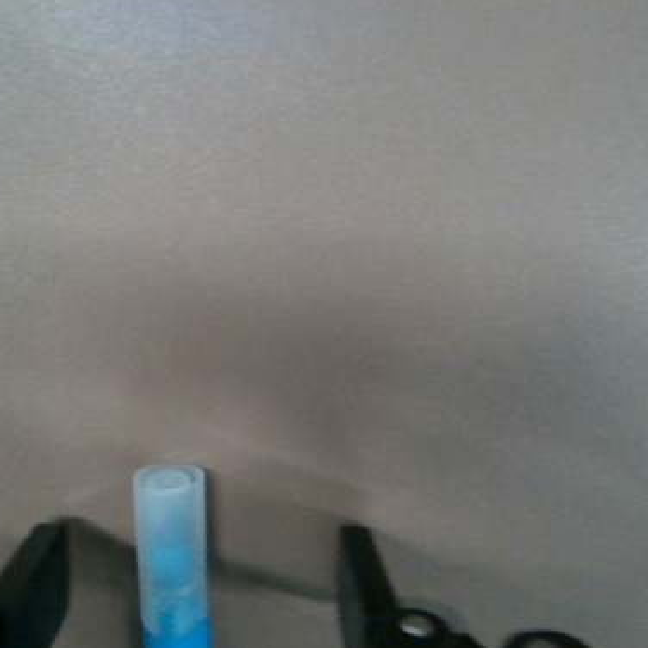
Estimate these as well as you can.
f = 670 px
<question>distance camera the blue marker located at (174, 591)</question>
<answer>14.8 centimeters.</answer>
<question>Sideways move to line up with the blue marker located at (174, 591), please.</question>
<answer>Left 0.7 centimeters.</answer>
